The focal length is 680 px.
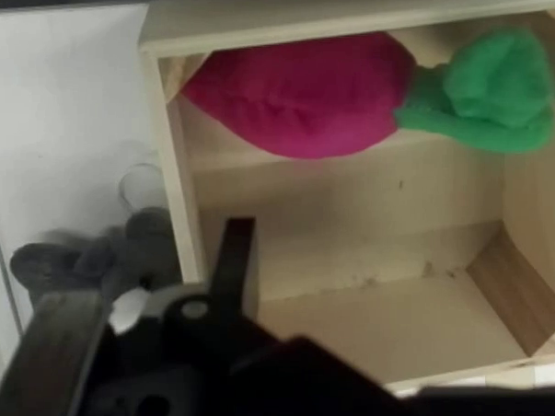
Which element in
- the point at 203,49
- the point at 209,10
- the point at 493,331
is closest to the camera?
the point at 203,49

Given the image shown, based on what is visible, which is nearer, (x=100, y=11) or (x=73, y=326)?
(x=73, y=326)

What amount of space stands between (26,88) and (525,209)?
186mm

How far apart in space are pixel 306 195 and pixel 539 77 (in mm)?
115

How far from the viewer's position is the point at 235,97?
0.654 ft

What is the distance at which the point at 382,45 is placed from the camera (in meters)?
0.196

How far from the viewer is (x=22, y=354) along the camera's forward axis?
0.105 meters

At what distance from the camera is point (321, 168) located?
10.22 inches

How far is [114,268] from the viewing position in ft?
0.806

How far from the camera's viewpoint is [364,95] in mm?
191

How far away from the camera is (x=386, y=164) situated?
0.857 feet

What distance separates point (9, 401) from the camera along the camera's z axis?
0.096 metres

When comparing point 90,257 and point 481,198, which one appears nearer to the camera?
point 90,257

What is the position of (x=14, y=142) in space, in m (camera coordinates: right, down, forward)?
(-0.094, -0.024, 0.249)

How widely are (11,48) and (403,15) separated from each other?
0.445ft

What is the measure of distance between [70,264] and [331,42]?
124 mm

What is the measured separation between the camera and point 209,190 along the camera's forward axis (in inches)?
10.20

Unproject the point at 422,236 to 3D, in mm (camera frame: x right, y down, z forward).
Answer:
(60, 12, 278)

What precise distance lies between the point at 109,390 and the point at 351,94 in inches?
4.36

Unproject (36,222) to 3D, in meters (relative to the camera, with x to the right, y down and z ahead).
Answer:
(-0.091, 0.005, 0.263)

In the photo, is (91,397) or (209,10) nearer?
(91,397)

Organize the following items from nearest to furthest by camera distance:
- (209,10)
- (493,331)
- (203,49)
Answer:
1. (203,49)
2. (209,10)
3. (493,331)

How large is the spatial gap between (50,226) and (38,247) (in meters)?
0.022
